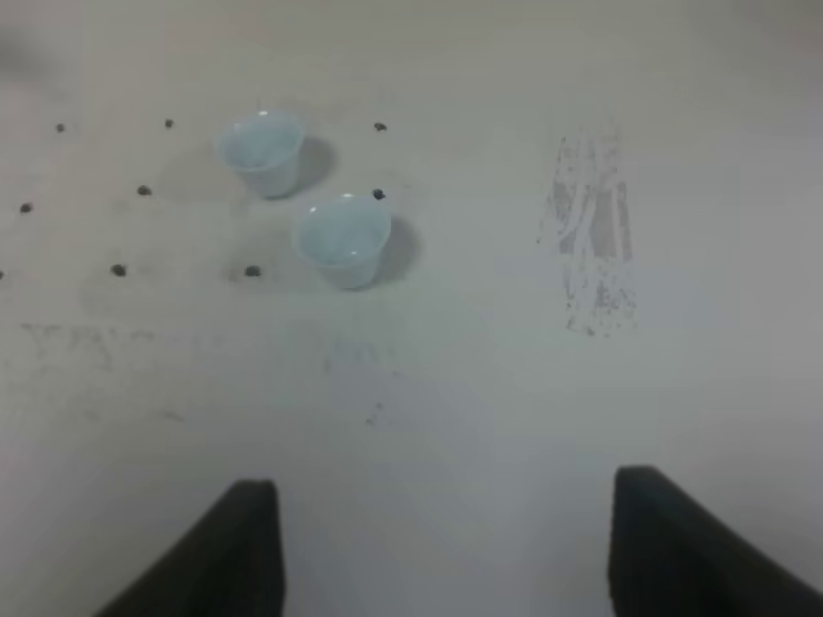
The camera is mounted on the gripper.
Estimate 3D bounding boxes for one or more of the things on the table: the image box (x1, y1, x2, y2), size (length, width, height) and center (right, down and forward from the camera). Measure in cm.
small white cup: [292, 194, 391, 289], [5.7, 4.9, 4.1], [-3.7, -3.2, 46.8] cm

